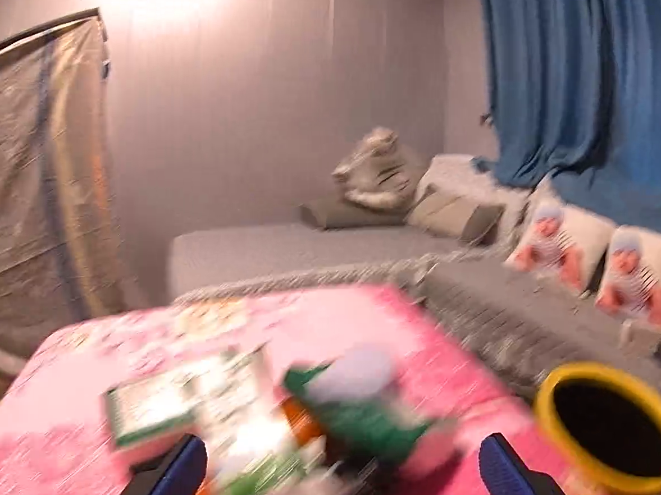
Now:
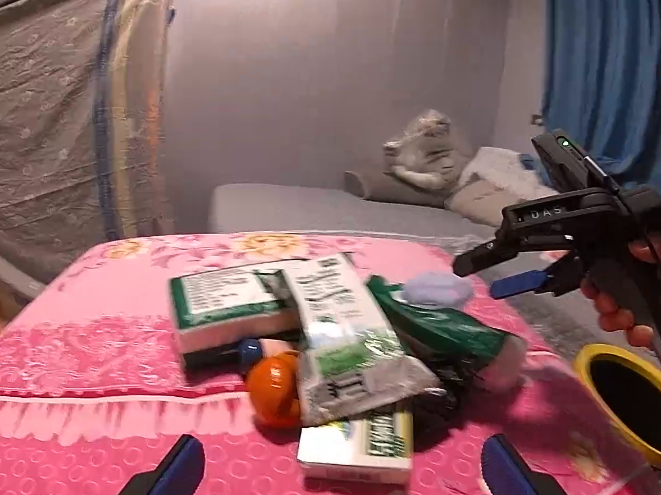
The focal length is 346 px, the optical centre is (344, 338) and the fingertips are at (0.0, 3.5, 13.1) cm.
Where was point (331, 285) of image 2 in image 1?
[238, 397]
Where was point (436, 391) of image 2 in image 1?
out of view
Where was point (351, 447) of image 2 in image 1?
out of view
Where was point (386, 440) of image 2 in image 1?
out of view
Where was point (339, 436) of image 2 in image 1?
out of view
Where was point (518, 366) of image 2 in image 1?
[449, 442]
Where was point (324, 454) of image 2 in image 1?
out of view
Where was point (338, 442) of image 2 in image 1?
out of view
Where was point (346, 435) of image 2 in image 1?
out of view
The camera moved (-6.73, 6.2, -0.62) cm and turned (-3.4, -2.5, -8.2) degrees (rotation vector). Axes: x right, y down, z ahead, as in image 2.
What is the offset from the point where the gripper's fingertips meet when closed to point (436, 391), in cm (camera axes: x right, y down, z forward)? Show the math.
Same point in image 1: out of view, so can't triangulate
Depth by eye ≈ 25.0 cm
Right of the camera ≈ 6.9 cm
Down from the camera ≈ 4.0 cm
From the fingertips = (right, down, depth) - fingertips = (6.9, 4.0, 25.0) - (0.0, 3.5, 13.1) = (6.9, 0.5, 11.9) cm
Would the fingertips close on that exact spot? no
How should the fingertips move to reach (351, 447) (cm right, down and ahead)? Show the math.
Same point in image 1: out of view, so can't triangulate
Depth by eye ≈ 20.5 cm
Right of the camera ≈ 0.4 cm
Down from the camera ≈ 6.7 cm
From the fingertips = (right, down, depth) - fingertips = (0.4, 6.7, 20.5) - (0.0, 3.5, 13.1) = (0.4, 3.2, 7.4) cm
Would the fingertips close on that exact spot? no
